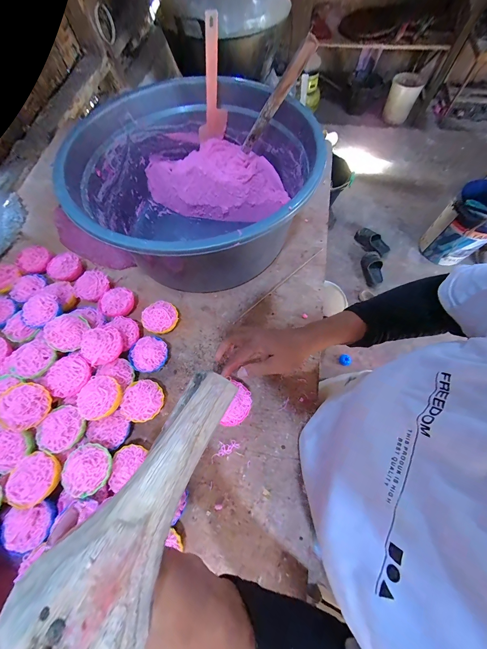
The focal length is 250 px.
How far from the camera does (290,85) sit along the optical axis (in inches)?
15.19

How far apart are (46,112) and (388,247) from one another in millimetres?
1638

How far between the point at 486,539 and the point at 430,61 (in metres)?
2.446

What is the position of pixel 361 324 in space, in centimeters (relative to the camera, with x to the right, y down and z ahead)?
(15.7, 0.0, 32.7)

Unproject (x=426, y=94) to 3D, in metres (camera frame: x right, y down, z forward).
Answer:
(1.318, -1.656, 1.773)

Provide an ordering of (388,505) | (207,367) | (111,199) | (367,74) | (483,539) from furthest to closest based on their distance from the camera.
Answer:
(367,74)
(111,199)
(207,367)
(388,505)
(483,539)

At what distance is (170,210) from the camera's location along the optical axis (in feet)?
1.828

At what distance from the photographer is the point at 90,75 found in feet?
2.582

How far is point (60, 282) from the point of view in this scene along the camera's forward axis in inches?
17.83

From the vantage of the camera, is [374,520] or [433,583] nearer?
[433,583]

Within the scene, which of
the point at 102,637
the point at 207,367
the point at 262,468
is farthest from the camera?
the point at 207,367

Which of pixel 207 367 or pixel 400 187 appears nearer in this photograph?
pixel 207 367

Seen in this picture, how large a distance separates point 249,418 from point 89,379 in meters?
0.249

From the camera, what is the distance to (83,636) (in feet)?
0.366

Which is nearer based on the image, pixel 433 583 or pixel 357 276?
pixel 433 583

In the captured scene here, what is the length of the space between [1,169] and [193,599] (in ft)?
3.018

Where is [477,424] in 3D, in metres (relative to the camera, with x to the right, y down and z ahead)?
(0.170, 0.072, 0.179)

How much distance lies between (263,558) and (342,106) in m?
2.703

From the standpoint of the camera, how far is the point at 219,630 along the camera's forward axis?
178 millimetres

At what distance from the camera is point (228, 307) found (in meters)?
0.466

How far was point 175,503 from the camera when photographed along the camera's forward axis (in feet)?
0.463

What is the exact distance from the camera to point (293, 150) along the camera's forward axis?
1.484ft

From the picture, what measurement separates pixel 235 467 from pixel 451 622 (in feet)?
0.843
